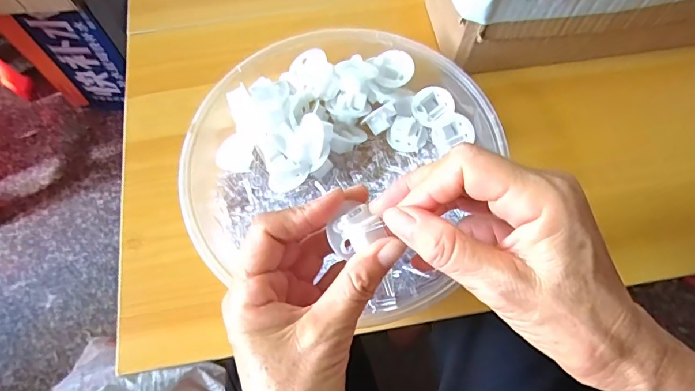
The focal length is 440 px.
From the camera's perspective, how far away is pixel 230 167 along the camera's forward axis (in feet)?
1.126

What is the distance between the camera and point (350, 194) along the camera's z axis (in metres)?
0.241

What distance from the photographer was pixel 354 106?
13.69 inches

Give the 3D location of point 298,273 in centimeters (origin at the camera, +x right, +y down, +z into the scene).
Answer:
(-2.8, 4.4, 24.8)

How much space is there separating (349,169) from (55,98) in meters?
0.966

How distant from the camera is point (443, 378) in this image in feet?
1.351

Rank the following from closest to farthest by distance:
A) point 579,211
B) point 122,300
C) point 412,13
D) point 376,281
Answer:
point 579,211 → point 376,281 → point 122,300 → point 412,13

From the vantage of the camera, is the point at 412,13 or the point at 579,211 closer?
the point at 579,211

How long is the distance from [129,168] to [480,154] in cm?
28.8

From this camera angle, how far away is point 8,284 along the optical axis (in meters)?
0.841

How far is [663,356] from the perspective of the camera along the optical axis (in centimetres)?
18.9

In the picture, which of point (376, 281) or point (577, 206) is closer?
point (577, 206)

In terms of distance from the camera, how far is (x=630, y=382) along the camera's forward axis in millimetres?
187

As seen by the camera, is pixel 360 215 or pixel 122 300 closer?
pixel 360 215

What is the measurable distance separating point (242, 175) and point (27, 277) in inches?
29.70

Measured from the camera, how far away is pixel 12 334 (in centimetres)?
80.8

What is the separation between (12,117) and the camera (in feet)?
3.207

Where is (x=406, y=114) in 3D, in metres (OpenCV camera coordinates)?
(0.047, -0.065, 0.354)

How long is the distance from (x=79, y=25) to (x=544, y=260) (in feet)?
2.853

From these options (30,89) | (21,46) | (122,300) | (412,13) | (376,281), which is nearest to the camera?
(376,281)

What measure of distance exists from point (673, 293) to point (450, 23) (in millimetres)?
806

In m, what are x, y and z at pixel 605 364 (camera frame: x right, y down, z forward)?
(0.107, 0.070, 0.183)

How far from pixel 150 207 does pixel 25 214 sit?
744 mm
